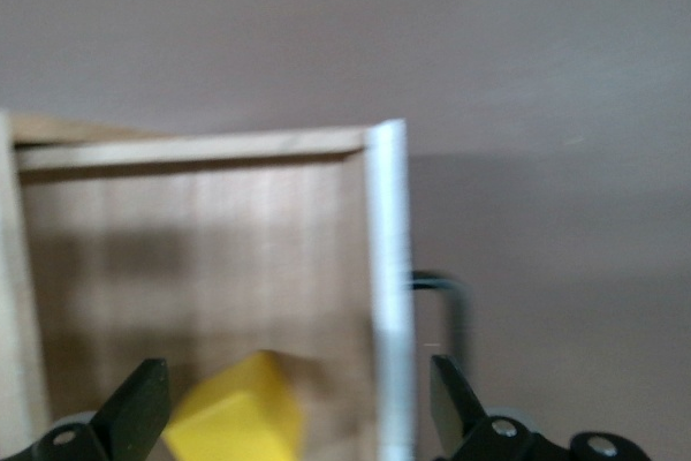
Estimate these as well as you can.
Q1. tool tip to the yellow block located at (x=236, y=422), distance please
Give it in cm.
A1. 4.6 centimeters

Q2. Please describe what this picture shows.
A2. The picture shows a slightly blurred view of an open wooden drawer with a white front and a dark handle, containing a yellow block, with two black gripper fingers at the lower edge.

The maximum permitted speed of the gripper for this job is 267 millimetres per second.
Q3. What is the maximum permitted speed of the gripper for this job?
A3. The maximum permitted speed of the gripper is 267 millimetres per second.

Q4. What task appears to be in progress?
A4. Apparently opening or closing a drawer.

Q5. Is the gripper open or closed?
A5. The gripper is open.

